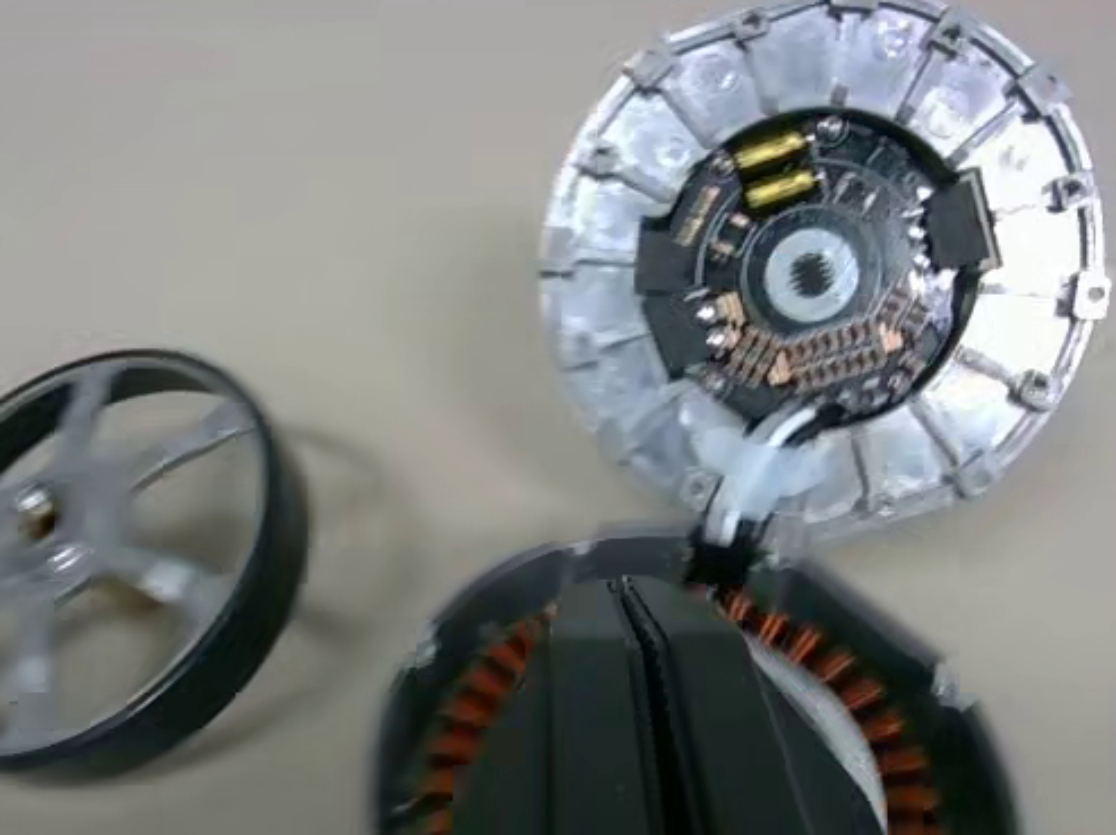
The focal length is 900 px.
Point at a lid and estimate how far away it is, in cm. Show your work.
Location: (825, 286)
Edge pixels: (554, 348), (1092, 175)
Apparent span = √((1092 - 554)² + (348 - 175)²) = 565 px
True span ≈ 8.9 cm
Depth = focal length × true span / apparent span = 900 × 8.9 / 565 = 14.2 cm
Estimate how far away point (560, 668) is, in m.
0.074
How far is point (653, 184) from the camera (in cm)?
14.4
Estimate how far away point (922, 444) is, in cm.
14.6
